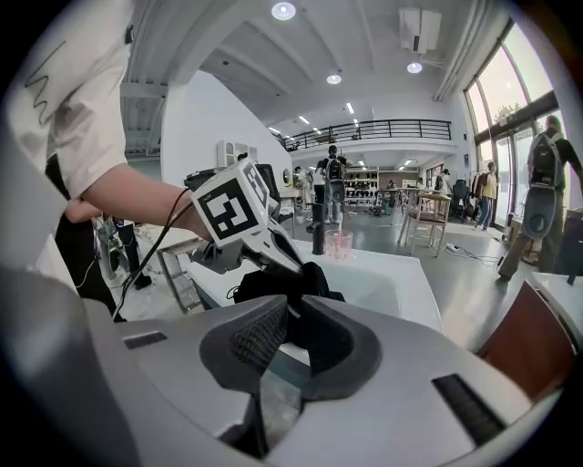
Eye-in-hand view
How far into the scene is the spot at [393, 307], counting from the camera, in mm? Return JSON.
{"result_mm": 239}
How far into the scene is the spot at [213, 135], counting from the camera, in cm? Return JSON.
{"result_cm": 226.8}
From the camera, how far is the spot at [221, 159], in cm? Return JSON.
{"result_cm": 256.1}
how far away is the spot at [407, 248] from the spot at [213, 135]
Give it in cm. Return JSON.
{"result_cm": 388.9}
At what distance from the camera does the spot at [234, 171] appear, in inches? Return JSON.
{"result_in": 4.7}
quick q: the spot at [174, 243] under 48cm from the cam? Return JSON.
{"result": false}
